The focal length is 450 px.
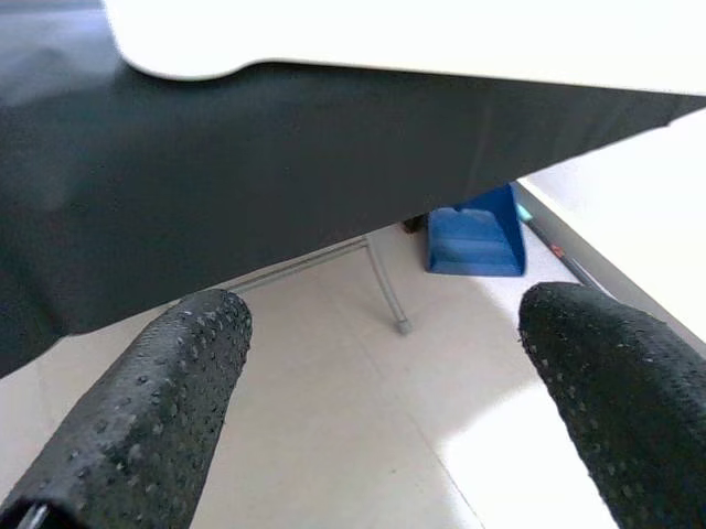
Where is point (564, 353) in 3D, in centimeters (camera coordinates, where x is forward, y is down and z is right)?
(8.5, 1.7, 3.9)

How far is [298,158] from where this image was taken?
0.25 m

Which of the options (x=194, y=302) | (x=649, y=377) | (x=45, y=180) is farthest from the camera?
(x=45, y=180)

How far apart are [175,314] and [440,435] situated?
84.1cm

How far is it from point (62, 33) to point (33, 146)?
0.07 meters

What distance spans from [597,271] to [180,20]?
3.632 feet

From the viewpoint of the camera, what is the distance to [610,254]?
1067 millimetres

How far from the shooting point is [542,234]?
46.48 inches

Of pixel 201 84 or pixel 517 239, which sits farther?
pixel 517 239

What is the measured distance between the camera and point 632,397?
0.218 ft

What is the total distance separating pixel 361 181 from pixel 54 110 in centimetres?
16.2

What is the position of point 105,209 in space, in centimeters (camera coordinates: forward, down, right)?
(21.9, -2.6, -12.2)

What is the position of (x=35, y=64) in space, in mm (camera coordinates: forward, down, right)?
(198, -88, -140)

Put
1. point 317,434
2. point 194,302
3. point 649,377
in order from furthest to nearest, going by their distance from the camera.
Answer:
1. point 317,434
2. point 194,302
3. point 649,377

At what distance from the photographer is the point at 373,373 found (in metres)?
0.90

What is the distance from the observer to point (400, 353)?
931 mm

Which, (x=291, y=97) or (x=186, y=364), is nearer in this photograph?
(x=186, y=364)

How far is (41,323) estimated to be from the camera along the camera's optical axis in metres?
0.26

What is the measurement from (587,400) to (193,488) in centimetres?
6.6

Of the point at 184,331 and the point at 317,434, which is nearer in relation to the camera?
the point at 184,331

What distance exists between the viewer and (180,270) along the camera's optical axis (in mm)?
269

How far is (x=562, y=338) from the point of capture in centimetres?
8.7

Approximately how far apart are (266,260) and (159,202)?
0.08m
